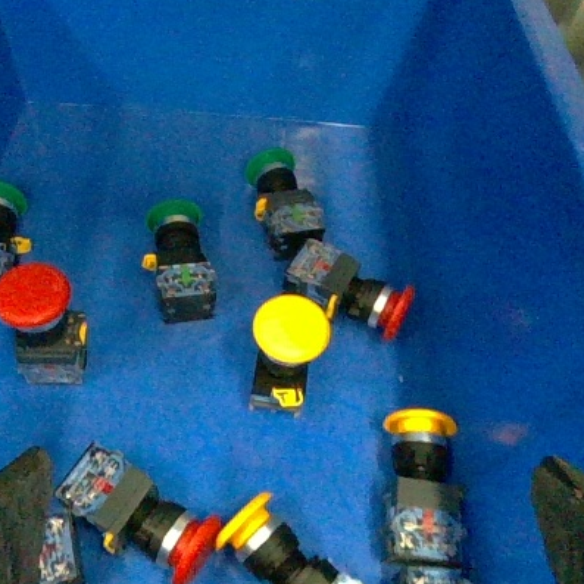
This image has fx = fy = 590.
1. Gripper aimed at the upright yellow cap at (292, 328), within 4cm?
no
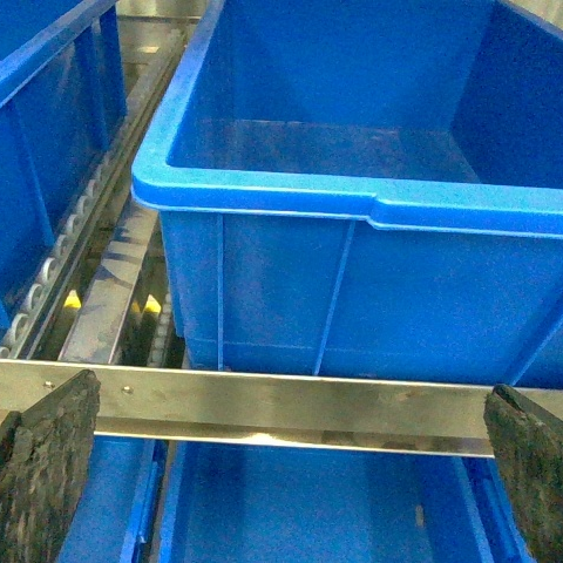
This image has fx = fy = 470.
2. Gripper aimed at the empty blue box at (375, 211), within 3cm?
no
